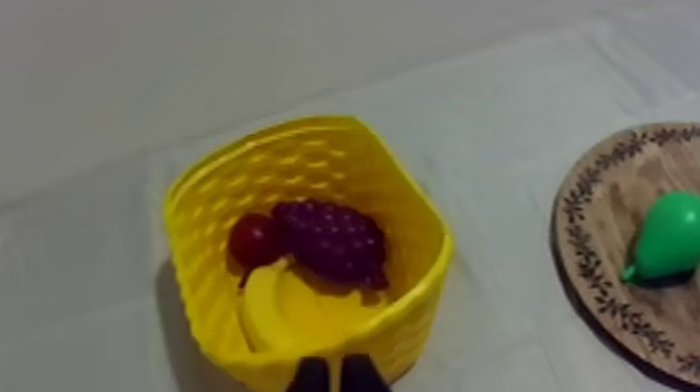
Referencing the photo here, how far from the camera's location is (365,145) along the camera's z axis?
509 millimetres

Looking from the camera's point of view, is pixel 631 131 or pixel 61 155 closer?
pixel 631 131

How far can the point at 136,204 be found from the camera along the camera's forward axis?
0.656 m

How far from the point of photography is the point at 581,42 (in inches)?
28.74

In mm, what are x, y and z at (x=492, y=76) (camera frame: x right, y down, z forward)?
(173, -146, 704)

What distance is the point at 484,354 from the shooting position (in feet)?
1.482

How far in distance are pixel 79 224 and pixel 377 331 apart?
445 millimetres

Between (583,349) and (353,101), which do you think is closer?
(583,349)

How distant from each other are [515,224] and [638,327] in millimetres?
157

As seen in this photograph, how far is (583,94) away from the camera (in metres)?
0.653

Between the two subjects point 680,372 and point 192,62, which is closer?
point 680,372

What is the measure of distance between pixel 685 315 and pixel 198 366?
41.4 centimetres

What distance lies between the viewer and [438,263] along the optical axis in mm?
383

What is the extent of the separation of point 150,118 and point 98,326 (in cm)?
27.3

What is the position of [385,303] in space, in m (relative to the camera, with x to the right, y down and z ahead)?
(0.030, 0.089, 0.490)

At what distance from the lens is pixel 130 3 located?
1.982 ft

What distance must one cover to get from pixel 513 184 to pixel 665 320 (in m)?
0.205

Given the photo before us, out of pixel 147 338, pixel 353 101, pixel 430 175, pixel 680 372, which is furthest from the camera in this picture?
pixel 353 101

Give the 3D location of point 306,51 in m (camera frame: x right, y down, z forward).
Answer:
(-0.051, -0.173, 0.700)

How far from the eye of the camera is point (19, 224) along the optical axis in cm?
67.8

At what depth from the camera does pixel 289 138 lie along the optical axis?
0.531 metres

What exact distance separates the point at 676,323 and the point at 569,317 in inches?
3.60

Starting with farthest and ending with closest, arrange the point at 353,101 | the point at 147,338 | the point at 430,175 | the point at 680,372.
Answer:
the point at 353,101, the point at 430,175, the point at 147,338, the point at 680,372
